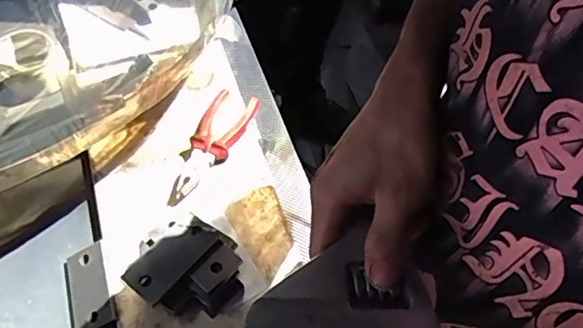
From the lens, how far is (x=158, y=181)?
2.231ft

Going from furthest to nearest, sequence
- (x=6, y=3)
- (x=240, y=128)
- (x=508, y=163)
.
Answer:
(x=240, y=128)
(x=6, y=3)
(x=508, y=163)

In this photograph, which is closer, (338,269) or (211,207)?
(338,269)

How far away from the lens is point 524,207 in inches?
11.22

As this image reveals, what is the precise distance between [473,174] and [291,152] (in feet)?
1.50

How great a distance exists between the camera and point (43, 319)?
0.61 meters

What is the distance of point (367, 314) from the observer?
30.1 cm

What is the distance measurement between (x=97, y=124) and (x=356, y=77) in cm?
143.8

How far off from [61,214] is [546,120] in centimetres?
59.8

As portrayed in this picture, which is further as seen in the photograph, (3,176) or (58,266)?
(58,266)

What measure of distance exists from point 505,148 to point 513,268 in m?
0.07

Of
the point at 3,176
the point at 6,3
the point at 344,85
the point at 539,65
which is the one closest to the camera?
the point at 539,65

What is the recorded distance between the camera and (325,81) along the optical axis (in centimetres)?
185.9

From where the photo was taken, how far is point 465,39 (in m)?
0.31

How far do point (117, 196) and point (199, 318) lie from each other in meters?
0.18

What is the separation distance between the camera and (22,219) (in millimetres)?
673

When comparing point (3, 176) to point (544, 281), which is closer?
point (544, 281)

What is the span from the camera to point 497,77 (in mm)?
278

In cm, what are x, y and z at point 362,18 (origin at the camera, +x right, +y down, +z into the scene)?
(26.9, -54.2, 194.1)

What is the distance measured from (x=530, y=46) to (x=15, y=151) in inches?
19.91

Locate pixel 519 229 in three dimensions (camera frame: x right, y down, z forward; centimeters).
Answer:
(13.2, 3.8, 29.2)

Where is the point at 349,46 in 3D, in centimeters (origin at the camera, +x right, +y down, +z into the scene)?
(21.9, -44.1, 195.5)

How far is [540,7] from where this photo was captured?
0.24 m
